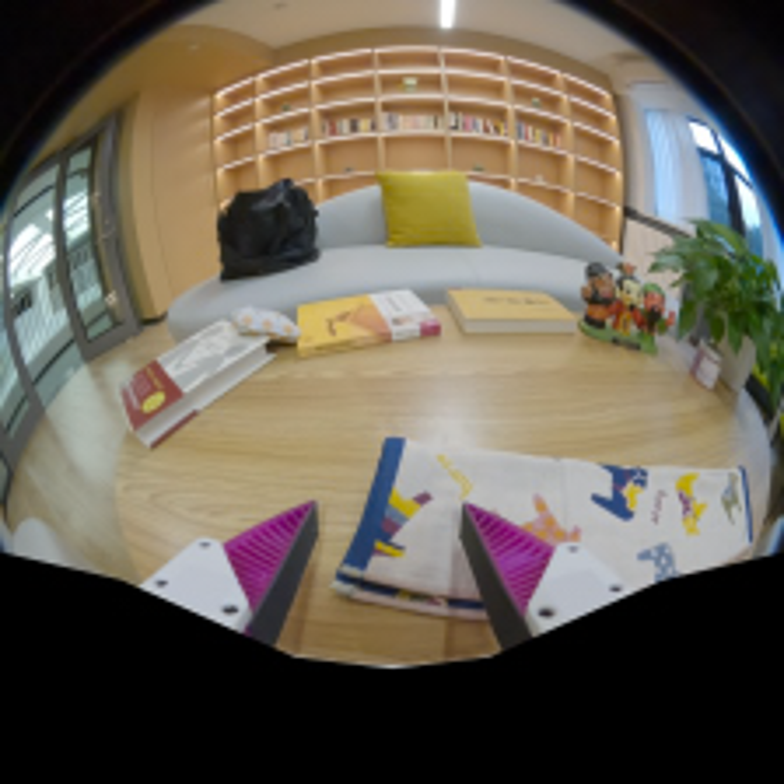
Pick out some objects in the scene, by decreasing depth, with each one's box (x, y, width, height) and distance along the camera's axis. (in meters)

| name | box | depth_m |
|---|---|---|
| light gray sofa | [168, 182, 452, 158] | 1.230 |
| yellow pillow | [378, 172, 105, 76] | 1.102 |
| black bag | [217, 178, 101, 102] | 0.824 |
| closed yellow book | [448, 290, 130, 42] | 0.450 |
| closed yellow book | [298, 290, 143, 67] | 0.431 |
| colorful cartoon figurine | [609, 262, 31, 74] | 0.406 |
| colorful cartoon figurine | [581, 262, 35, 67] | 0.395 |
| white patterned pouch | [231, 304, 70, 39] | 0.383 |
| thick red white book | [119, 322, 154, 126] | 0.296 |
| folded printed cloth | [332, 438, 420, 174] | 0.167 |

